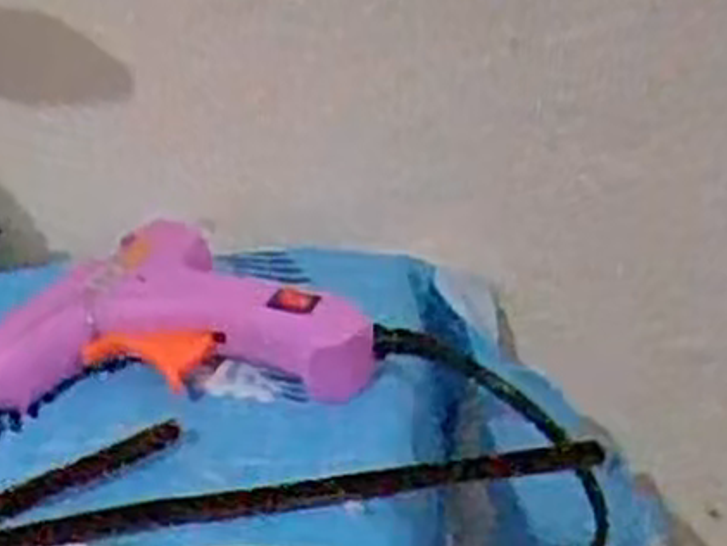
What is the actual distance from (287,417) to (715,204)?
188 mm

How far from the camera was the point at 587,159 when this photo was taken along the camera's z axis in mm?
479

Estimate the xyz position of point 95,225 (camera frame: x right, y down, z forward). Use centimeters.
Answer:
(-10.7, -1.9, 52.2)

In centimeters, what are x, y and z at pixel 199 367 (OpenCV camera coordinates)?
(-5.1, 2.9, 40.9)

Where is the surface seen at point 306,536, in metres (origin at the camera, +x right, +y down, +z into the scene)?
(-0.016, 0.070, 0.350)

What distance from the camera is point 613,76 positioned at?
0.455m

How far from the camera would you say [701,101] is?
18.13 inches

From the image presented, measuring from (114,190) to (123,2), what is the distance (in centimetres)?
7.3

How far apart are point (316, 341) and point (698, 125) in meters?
0.160

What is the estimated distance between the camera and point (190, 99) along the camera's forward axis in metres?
0.494

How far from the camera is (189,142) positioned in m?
0.507

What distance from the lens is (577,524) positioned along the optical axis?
0.365 m

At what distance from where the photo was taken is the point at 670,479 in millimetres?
553

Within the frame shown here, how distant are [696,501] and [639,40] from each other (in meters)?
0.201

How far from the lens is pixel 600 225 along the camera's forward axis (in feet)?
1.642

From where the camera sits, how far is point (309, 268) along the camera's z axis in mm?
469

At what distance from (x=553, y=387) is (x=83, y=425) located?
21.8 cm
